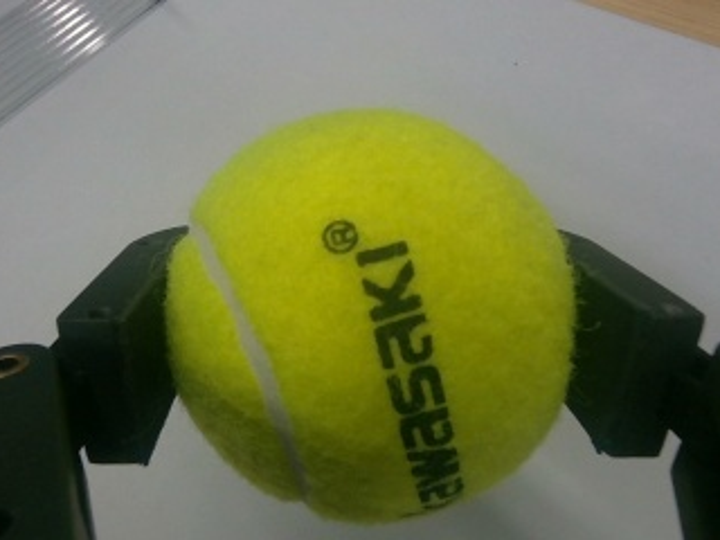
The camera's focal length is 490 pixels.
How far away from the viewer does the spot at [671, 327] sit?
Somewhere near 0.070 m.
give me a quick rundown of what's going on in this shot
Two dark gripper fingers are on either side of a fuzzy yellow tennis ball with black Kawasaki lettering and a pale seam. Behind it is a plain light surface, with a clear ribbed plastic item at the top left and a wood-coloured strip at the top right.
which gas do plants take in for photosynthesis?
Carbon dioxide
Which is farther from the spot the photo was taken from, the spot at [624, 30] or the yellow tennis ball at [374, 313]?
The spot at [624, 30] sits farther back.
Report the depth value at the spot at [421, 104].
0.234 m, roughly.
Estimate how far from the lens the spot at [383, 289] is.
The depth is 0.049 m.
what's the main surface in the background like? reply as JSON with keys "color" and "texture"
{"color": "light grey or white", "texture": "smooth"}
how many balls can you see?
Just one
